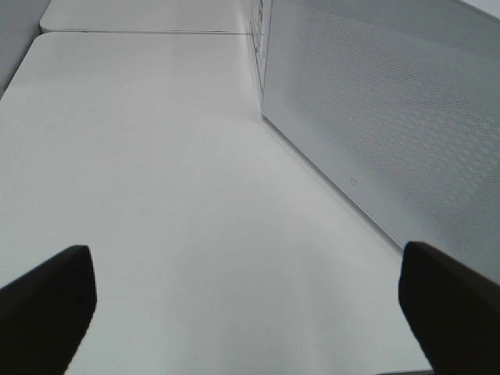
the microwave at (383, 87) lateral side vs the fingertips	Right
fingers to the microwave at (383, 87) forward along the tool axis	24.1 centimeters
